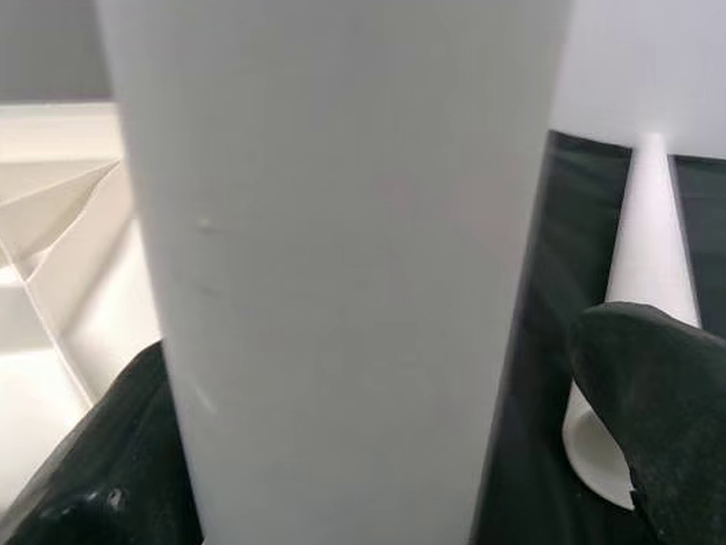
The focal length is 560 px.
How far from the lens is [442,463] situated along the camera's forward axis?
60 millimetres

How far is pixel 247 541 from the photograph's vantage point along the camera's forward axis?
2.45 inches

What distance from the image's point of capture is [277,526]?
6.0 centimetres

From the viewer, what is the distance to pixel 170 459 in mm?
64

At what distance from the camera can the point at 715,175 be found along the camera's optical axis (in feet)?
1.284

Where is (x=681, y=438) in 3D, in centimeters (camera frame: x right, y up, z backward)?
(3.9, -2.0, -6.6)

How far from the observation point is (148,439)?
0.062 m

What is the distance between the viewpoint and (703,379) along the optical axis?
0.219 feet

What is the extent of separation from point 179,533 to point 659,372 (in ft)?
0.210

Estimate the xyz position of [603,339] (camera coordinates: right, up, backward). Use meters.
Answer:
(0.038, -0.011, -0.086)

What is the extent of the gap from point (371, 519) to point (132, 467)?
2.6 centimetres

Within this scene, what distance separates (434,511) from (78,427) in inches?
1.66

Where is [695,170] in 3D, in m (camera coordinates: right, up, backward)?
(0.240, 0.074, -0.396)

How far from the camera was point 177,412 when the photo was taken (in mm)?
65

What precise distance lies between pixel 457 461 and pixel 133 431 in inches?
1.43

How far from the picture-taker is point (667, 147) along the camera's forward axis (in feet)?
1.300
